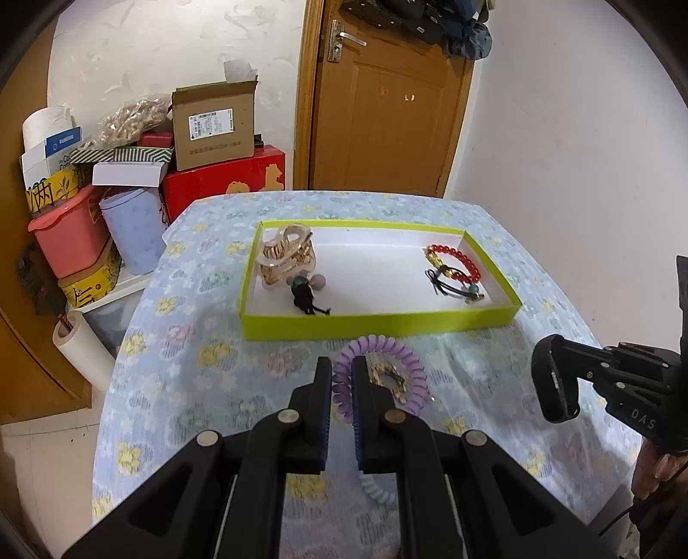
Could you tell me how far apart point (308, 75) and the green tray at (379, 320) really are, in cm?
=> 94.2 cm
Which is nearer to us in this shot, point (308, 75) or point (120, 359)?
=> Point (120, 359)
What's the camera's distance to the green tray at (379, 320), in cm?
=> 21.1 cm
So how far away from us is point (149, 377) in this picture, in cm?
=> 17.0 cm
If I drew a straight line from point (120, 359) to point (515, 229), how long would it be, in cm?
=> 154.2 cm
Under 7 cm from the camera, point (164, 413)? Answer yes or no.
=> No
Find the depth of point (201, 196). Give it in cm.
=> 67.9 cm
Could you estimate how far point (479, 134) is from the camera, in cm?
=> 111.9 cm
